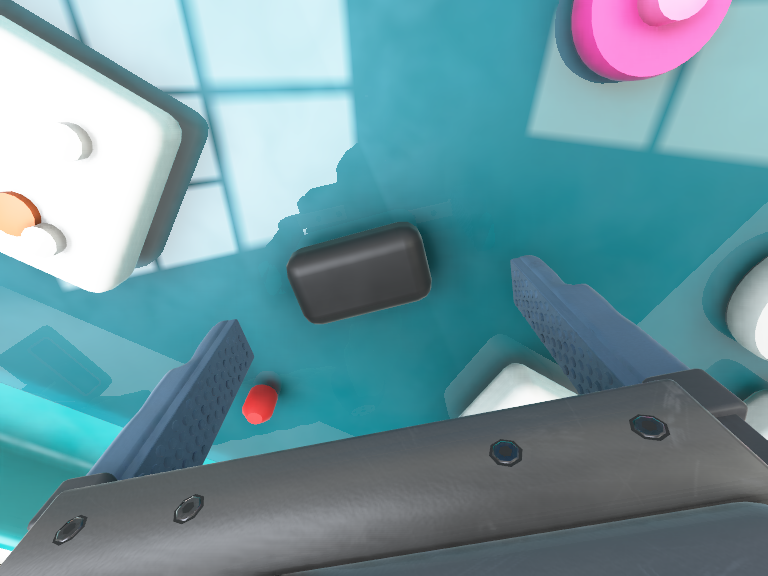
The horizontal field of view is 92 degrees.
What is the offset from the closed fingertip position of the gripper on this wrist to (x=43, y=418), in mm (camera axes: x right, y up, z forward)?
(-200, -69, 70)

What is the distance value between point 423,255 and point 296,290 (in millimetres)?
56

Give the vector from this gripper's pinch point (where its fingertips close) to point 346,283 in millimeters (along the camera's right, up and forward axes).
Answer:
(-12, 11, 3)

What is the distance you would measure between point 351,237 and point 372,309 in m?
0.032

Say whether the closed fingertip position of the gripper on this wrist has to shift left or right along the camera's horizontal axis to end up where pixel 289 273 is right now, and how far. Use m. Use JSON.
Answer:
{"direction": "left", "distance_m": 0.036}

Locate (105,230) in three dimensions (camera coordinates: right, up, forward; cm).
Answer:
(-10.4, 2.2, 14.0)

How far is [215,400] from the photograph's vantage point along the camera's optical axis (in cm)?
12.5

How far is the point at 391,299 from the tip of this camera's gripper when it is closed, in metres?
0.011

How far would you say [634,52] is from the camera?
12.8 cm

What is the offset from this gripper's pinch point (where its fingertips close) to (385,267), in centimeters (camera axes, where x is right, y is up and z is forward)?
(0.4, 1.8, 0.0)

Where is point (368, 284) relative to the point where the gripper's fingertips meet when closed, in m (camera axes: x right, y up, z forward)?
(-0.003, 0.011, 0.003)

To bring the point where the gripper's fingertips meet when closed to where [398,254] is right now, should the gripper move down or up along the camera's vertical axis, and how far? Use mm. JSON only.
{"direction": "up", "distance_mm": 23}

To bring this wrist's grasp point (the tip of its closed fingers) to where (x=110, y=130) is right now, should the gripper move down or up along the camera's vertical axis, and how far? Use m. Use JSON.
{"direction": "up", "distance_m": 0.062}

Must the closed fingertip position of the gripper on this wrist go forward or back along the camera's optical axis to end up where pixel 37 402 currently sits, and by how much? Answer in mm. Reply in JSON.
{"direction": "forward", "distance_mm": 64}

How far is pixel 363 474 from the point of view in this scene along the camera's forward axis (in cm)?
5.8

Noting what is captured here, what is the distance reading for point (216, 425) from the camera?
12.2 centimetres

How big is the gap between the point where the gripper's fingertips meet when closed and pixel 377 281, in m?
0.012

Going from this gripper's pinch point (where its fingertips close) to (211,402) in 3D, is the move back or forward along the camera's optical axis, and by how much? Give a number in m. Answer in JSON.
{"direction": "back", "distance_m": 0.031}

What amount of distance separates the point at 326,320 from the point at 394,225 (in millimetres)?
51

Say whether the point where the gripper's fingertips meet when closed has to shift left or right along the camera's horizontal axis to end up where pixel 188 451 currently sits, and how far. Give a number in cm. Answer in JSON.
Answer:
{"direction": "left", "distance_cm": 5.2}
